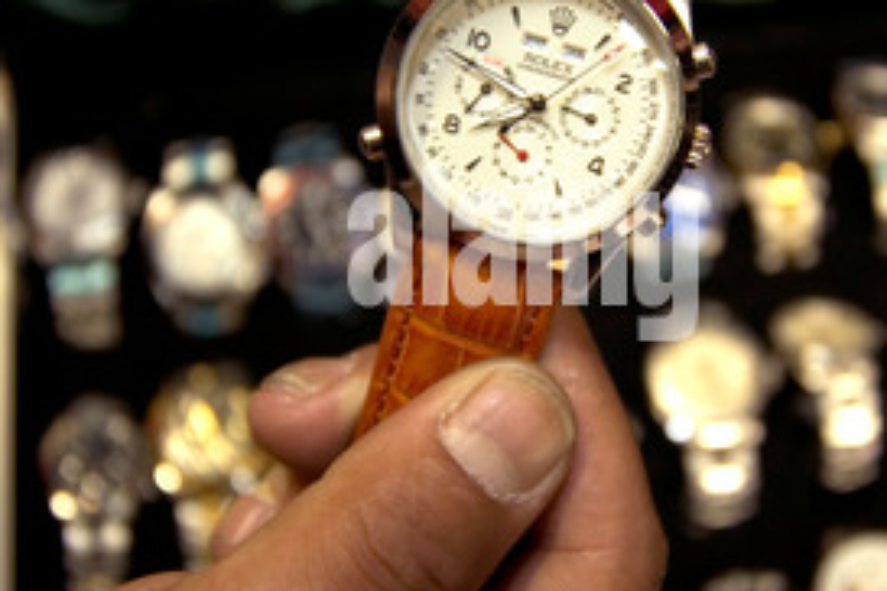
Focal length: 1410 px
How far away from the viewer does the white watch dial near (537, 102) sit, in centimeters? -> Close to 17.7 centimetres.
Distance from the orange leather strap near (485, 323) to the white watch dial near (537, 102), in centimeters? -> I'd say 2.8 centimetres.
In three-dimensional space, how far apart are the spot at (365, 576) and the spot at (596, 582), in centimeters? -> Around 3.8 centimetres, point to point.
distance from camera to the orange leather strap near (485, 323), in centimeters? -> Roughly 17.6 centimetres.
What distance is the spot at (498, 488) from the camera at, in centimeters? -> About 15.4 centimetres.
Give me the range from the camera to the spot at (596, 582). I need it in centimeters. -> That's 17.2 centimetres.
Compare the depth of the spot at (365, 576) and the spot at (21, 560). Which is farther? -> The spot at (21, 560) is deeper.
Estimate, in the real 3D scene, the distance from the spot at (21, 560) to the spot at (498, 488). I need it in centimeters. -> roughly 14.6 centimetres
